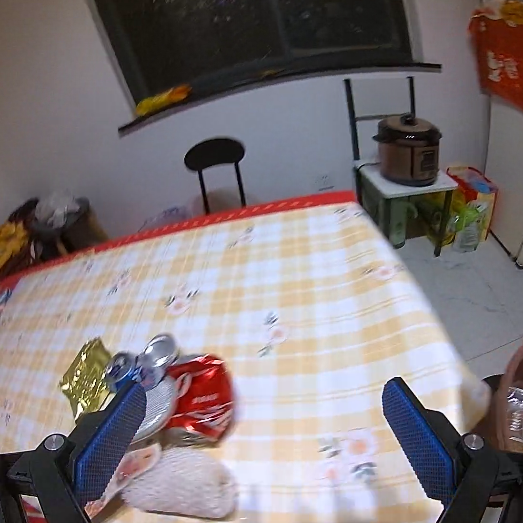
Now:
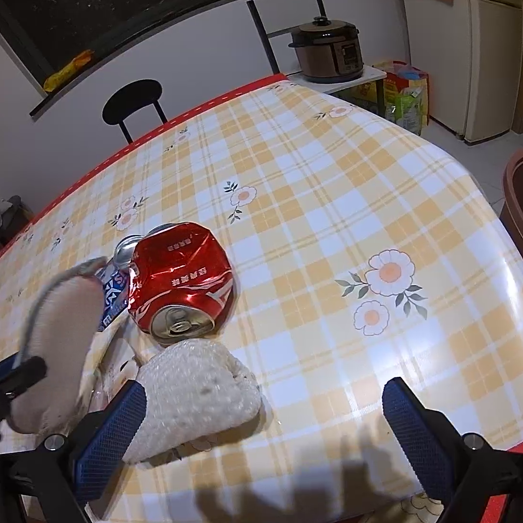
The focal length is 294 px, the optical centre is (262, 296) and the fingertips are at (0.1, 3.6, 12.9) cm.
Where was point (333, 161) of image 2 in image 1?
[359, 328]
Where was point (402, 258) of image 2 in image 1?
[372, 439]
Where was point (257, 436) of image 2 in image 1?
[226, 522]
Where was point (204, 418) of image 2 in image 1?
[196, 509]
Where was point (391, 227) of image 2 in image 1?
[375, 411]
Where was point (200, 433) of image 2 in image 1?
[191, 514]
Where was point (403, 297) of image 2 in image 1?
[359, 468]
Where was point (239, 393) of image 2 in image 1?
[221, 503]
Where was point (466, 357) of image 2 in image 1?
out of view
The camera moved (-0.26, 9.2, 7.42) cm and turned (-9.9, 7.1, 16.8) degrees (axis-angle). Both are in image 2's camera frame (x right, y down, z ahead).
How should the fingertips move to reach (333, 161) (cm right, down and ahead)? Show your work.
In image 1: (359, 328)
Lens distortion: too large to triangulate
Estimated depth ~ 27.8 cm
Right of the camera ~ 7.5 cm
Down from the camera ~ -14.2 cm
From the fingertips = (right, down, depth) - fingertips = (7.5, -14.2, 27.8) - (0.1, 3.6, 12.9) = (7.4, -17.8, 14.9) cm
If I closed now, would that point be between the fingertips? no
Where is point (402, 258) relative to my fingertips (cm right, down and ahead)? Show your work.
In image 1: (372, 439)
Lens distortion: too large to triangulate
Estimated depth ~ 20.5 cm
Right of the camera ~ 10.7 cm
Down from the camera ~ -2.9 cm
From the fingertips = (right, down, depth) - fingertips = (10.7, -2.9, 20.5) - (0.1, 3.6, 12.9) = (10.6, -6.5, 7.6) cm
If I closed now, would that point be between the fingertips? no
